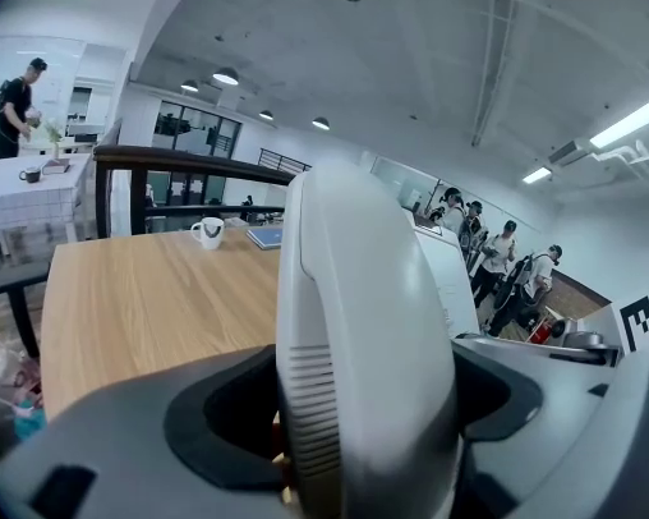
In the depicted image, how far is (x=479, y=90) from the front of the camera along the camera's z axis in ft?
6.280

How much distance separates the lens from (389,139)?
14.771 ft

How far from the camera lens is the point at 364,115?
442.0 centimetres

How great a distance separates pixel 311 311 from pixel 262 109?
7166 millimetres

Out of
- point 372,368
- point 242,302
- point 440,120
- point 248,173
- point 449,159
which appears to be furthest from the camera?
point 449,159

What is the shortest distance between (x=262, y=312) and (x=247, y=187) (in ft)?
21.101

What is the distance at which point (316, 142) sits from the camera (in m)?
5.304

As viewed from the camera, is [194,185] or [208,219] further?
[194,185]

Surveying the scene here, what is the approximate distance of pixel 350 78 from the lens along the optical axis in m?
3.151

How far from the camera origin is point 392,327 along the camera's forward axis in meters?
0.059

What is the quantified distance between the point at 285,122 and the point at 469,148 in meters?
5.438

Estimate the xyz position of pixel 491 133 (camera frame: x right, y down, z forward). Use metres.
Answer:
(3.643, -2.875, 2.855)

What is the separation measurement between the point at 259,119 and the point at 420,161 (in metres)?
5.229

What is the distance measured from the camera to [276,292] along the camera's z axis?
1.888ft

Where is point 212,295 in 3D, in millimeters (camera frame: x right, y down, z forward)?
(-289, 93, 472)

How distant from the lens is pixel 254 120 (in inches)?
210.30

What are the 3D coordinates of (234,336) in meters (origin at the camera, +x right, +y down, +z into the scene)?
(-0.199, 0.167, 0.398)

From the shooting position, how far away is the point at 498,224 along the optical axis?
4065 mm

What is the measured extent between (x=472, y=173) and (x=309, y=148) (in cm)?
476.1

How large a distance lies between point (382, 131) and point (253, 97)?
392.5 centimetres

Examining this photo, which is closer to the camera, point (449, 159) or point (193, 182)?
point (449, 159)

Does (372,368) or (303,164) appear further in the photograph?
(303,164)

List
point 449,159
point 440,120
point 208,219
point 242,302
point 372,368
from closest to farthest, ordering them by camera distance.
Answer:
point 372,368 < point 242,302 < point 208,219 < point 440,120 < point 449,159
